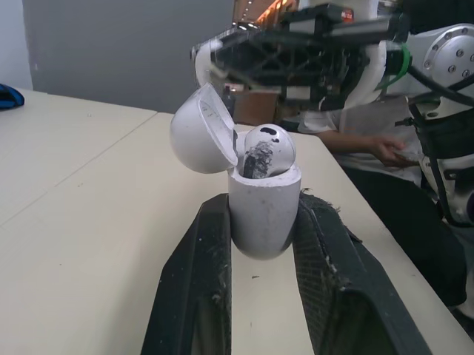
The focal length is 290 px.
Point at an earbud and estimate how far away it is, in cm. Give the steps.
Position in the image: (270, 151)
Edges: (245, 151), (295, 151)
Size in the image = 295 - 245 = 50 px
Real size ≈ 1.4 cm
Distance = focal length · real size / size in the image = 290 · 1.4 / 50 = 8.1 cm
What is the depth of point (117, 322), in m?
0.201
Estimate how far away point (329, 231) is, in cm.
7.0
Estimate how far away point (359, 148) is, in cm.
94.2
